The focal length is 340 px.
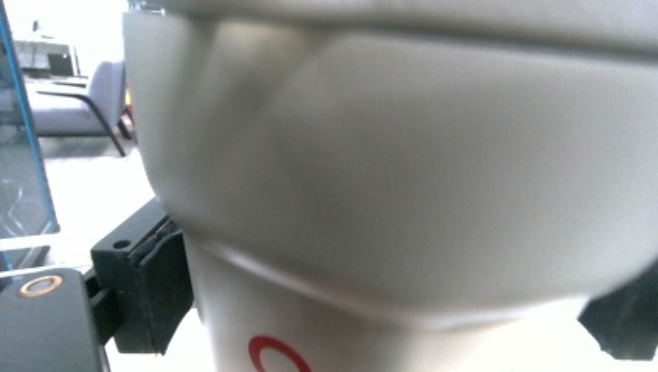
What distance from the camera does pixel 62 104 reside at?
2.678 m

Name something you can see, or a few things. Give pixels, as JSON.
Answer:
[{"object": "container", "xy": [404, 171]}]

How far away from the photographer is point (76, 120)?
2716 mm

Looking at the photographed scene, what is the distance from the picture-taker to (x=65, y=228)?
5.923 ft
